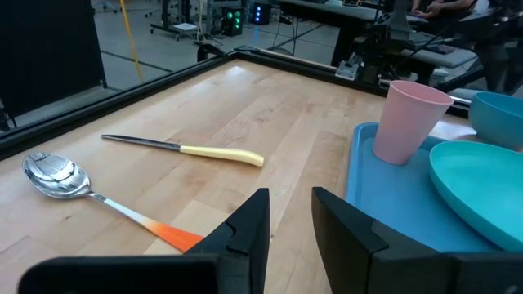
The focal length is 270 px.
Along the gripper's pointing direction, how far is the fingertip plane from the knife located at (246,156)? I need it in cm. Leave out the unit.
22.2
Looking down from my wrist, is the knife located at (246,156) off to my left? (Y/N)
Y.
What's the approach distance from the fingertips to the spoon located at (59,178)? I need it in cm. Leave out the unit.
13.0
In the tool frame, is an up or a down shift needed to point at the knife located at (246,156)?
down
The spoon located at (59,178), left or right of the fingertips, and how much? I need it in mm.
208 left
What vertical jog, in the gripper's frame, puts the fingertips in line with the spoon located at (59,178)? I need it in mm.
57 down
